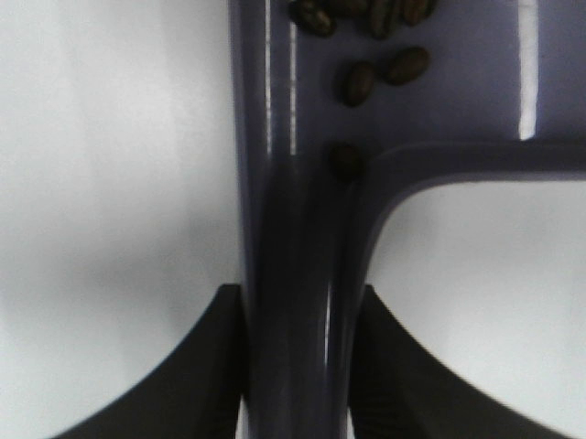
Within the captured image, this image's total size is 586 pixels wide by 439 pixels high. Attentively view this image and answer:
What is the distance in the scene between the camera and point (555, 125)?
0.387 ft

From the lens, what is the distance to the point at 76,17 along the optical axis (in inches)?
4.25

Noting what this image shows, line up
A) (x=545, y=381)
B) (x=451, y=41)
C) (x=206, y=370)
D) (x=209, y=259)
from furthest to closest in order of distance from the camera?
(x=545, y=381) → (x=209, y=259) → (x=451, y=41) → (x=206, y=370)

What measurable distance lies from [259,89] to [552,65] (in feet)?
0.239

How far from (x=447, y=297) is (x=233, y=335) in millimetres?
77

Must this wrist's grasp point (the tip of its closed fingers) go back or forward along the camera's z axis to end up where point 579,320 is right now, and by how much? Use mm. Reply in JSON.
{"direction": "forward", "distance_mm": 29}

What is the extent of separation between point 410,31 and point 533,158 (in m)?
0.047

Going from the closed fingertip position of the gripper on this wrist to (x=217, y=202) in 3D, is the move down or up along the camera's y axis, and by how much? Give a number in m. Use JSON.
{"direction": "up", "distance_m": 0.031}

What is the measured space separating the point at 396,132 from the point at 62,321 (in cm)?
10.9

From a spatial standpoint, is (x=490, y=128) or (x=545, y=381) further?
(x=545, y=381)

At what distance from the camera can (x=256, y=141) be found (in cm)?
11.1

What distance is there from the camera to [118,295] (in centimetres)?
13.2

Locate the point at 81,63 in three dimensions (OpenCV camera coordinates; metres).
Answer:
(-0.051, -0.033, 0.111)

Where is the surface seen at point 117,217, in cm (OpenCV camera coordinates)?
(-4.8, 0.5, 12.4)

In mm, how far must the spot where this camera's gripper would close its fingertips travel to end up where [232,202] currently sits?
35

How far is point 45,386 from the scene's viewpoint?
0.458 feet

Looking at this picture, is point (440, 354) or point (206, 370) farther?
point (440, 354)

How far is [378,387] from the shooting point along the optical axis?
0.268 ft

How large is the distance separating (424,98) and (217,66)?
5.2cm

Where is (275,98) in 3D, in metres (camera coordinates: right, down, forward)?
(-0.004, -0.024, 0.109)

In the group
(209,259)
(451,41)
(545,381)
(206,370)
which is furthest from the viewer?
(545,381)

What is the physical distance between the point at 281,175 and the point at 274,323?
42 millimetres

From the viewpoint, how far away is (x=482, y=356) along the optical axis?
15.0cm

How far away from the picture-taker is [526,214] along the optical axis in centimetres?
13.5

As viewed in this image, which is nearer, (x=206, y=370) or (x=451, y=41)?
(x=206, y=370)

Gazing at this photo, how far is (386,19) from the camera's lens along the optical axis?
102 mm

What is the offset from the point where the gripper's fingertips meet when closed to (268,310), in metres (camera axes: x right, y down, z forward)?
(-0.006, -0.001, 0.003)
